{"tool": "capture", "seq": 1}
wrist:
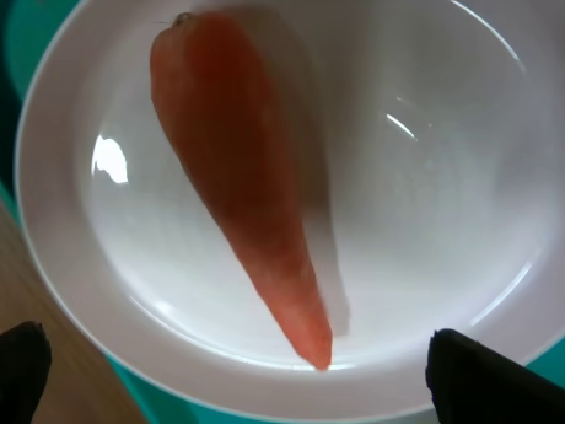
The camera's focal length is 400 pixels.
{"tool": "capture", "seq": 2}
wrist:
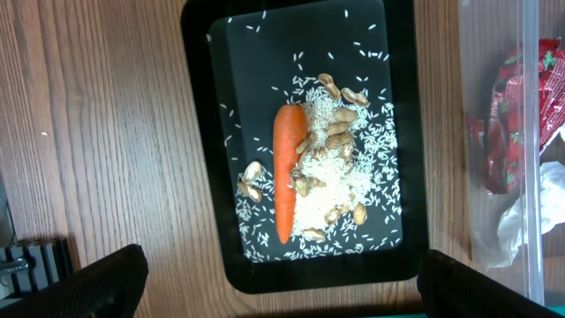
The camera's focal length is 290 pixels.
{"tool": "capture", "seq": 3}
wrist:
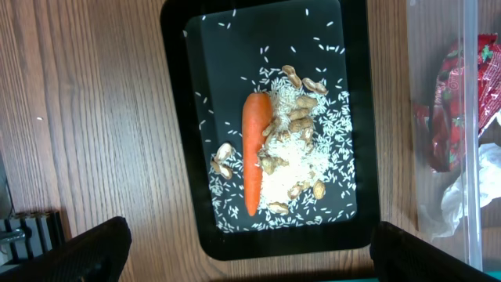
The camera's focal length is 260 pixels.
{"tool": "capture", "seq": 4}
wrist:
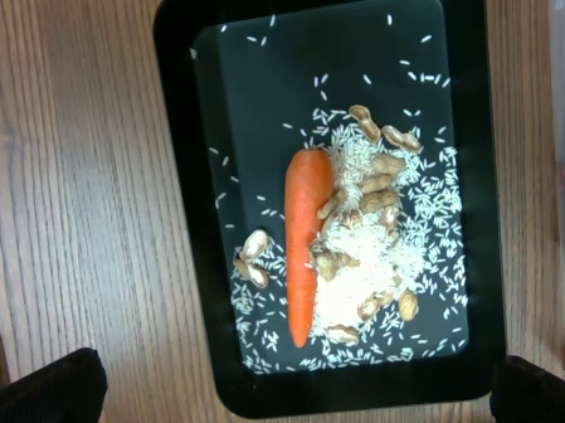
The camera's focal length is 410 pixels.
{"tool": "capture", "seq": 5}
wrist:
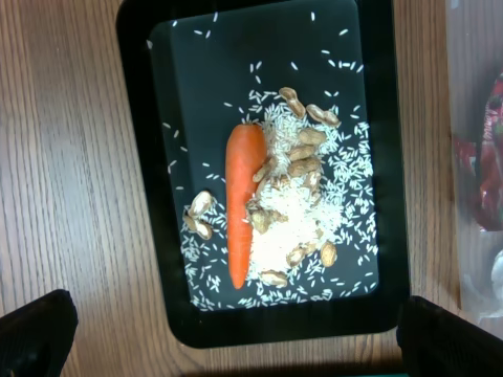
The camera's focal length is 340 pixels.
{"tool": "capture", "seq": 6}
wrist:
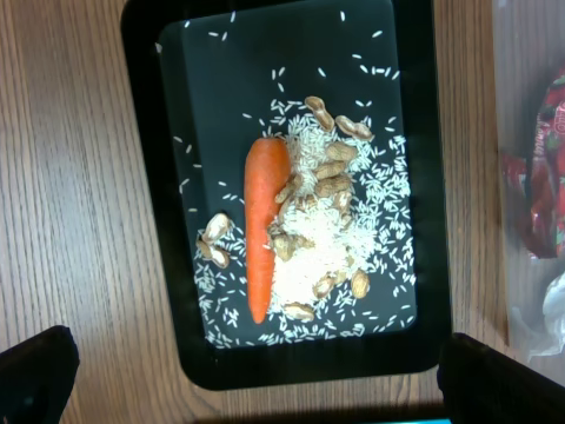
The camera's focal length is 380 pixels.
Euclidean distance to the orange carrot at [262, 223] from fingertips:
17.0 cm
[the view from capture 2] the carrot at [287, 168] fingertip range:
16.8 cm
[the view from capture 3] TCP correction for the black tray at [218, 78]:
3.6 cm to the left, 1.2 cm up
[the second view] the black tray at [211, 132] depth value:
27.9 cm
